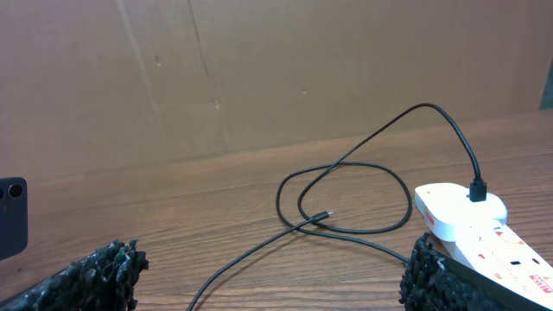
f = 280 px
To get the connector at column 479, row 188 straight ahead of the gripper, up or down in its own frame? It's down in the gripper's frame.
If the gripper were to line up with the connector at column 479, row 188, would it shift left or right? Right, that's it.
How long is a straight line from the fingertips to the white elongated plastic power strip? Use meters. 0.264 m, roughly.
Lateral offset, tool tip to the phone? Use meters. For the phone: 0.248 m to the left.
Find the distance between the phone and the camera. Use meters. Its depth is about 0.265 m.
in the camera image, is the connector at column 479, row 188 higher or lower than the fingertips In the camera image, the connector at column 479, row 188 appears higher than the fingertips.
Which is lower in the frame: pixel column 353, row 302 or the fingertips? Pixel column 353, row 302 is lower in the frame.
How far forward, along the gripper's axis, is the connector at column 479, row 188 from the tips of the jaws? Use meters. It's 0.162 m.
